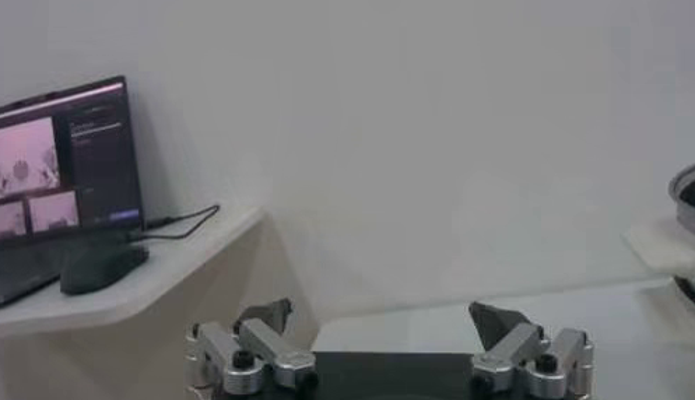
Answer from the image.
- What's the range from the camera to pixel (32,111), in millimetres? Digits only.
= 820
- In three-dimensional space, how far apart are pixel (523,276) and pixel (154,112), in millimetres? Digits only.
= 662
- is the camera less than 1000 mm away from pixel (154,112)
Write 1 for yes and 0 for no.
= 1
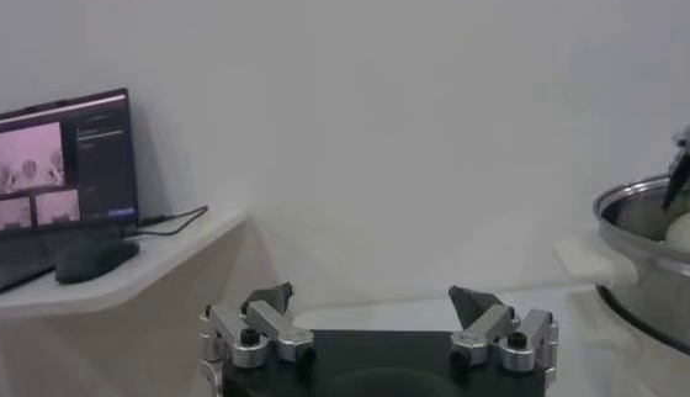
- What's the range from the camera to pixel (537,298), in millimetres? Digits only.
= 645
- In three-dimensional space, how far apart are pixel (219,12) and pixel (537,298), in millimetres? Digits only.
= 728
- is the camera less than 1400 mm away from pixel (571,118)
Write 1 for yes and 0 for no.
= 1
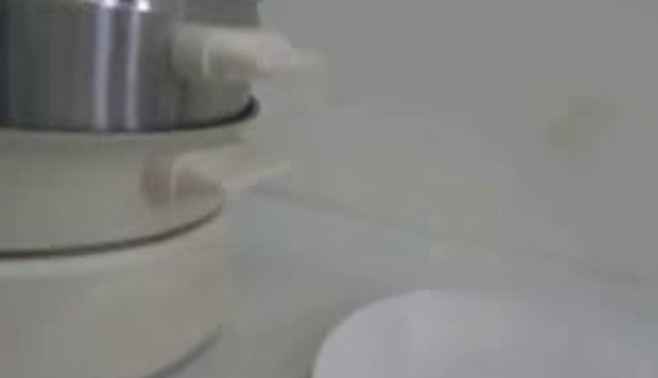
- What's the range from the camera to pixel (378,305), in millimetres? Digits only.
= 490
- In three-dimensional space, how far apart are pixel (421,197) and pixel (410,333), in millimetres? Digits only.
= 285
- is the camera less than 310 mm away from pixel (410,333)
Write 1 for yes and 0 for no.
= 0
